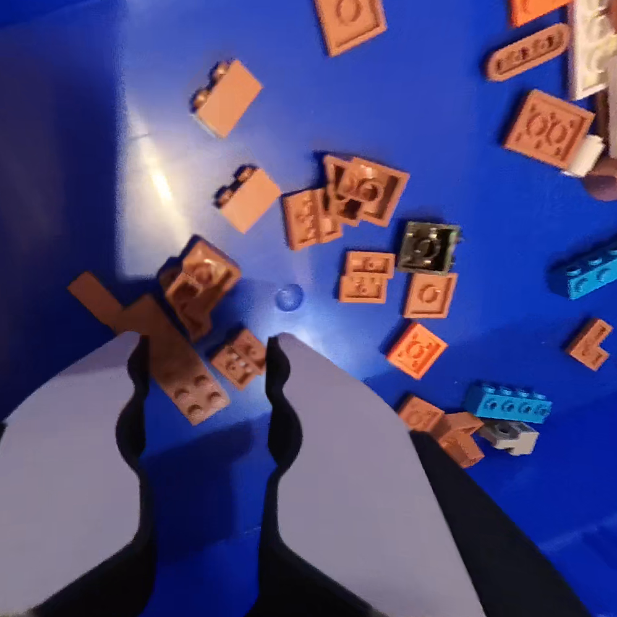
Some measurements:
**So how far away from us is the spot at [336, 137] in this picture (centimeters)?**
Depth: 15.7 centimeters.

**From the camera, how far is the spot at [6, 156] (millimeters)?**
I'd estimate 124 millimeters.

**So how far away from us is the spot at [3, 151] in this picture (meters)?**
Its depth is about 0.123 meters.

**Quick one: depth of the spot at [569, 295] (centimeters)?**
About 19.7 centimeters.

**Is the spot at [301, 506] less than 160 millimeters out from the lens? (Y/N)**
Y

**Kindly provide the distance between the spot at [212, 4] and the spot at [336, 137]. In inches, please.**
I get 1.9 inches.

